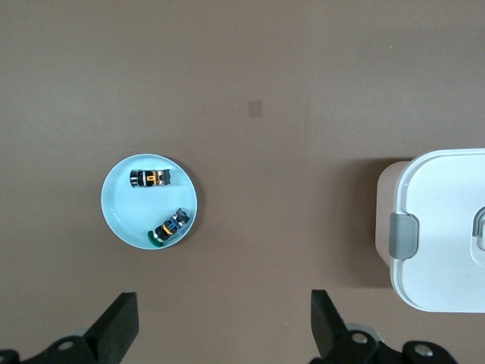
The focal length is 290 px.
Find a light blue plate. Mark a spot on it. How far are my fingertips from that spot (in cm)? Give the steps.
Where the fingertips would meet: at (226, 296), depth ≈ 16.4 cm
Light blue plate: at (133, 211), depth ≈ 57.9 cm
Forward = object depth − fingertip depth = 57.9 − 16.4 = 41.5 cm
Right of the fingertips ≈ -20.9 cm
Down from the fingertips ≈ -1.0 cm
Total distance = √(forward² + right² + down²) = √(41.5² + (-20.9)² + (-1.0)²) = 46.5 cm
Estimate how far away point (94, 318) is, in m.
0.616
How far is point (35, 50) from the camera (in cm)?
54.5
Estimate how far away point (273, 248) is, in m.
0.578
